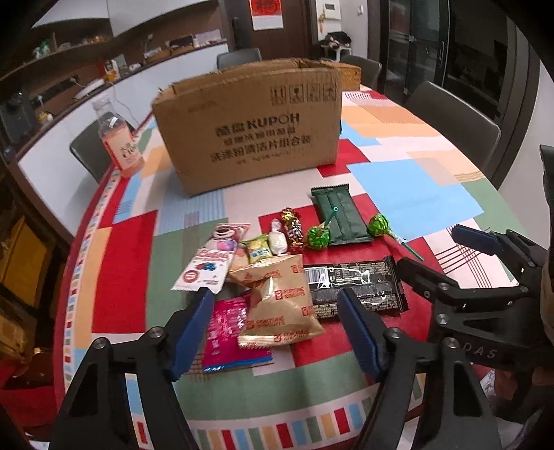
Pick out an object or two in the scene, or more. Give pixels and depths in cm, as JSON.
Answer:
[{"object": "white-pink packet", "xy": [211, 263], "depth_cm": 17.1}, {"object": "open cardboard box", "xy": [246, 128], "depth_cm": 22.8}, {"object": "patterned tablecloth", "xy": [416, 187], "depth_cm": 26.8}, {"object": "pink packet", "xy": [229, 332], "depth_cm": 15.1}, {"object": "gold biscuit packet", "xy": [280, 301], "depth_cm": 14.4}, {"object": "pink drink bottle", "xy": [119, 138], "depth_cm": 30.2}]

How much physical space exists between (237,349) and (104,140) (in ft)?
1.44

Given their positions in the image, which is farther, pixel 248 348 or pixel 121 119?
pixel 121 119

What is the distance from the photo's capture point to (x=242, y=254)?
0.708ft

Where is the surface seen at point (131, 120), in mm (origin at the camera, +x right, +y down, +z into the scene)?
(-1137, -918, 1230)

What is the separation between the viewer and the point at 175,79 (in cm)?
139.5

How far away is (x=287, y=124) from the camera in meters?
0.23

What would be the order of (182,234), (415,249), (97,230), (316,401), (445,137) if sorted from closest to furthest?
1. (316,401)
2. (415,249)
3. (182,234)
4. (97,230)
5. (445,137)

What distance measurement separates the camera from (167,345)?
0.07 meters

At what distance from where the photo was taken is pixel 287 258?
0.18 metres

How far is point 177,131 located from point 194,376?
257 mm

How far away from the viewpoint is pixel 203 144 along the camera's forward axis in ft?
0.76

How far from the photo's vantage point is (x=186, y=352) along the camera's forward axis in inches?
2.94

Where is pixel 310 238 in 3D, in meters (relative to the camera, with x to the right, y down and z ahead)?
(0.036, 0.003, 0.211)

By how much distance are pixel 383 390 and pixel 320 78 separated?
271 millimetres

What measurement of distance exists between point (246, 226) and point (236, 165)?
8.6 cm

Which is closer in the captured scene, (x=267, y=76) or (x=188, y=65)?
(x=267, y=76)

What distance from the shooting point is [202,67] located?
1389mm
